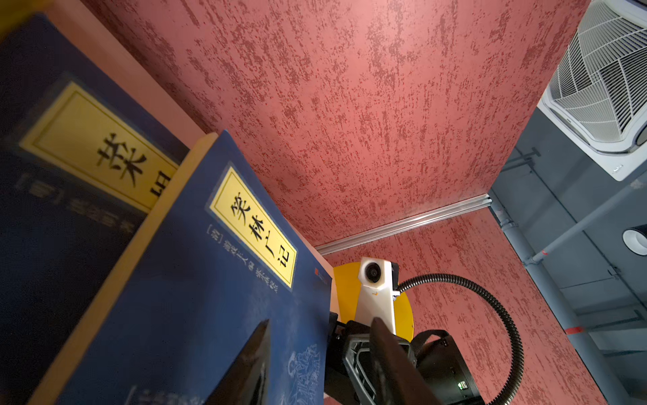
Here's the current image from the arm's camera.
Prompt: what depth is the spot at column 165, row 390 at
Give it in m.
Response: 0.083 meters from the camera.

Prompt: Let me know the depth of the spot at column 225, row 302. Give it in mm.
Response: The camera is 115 millimeters from the spot at column 225, row 302.

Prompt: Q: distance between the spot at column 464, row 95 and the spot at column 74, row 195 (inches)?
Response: About 22.4 inches, straight-line.

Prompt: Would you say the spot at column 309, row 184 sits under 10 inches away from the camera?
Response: No.

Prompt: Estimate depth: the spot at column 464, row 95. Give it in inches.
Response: Around 18.1 inches.

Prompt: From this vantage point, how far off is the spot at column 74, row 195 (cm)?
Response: The depth is 7.5 centimeters.

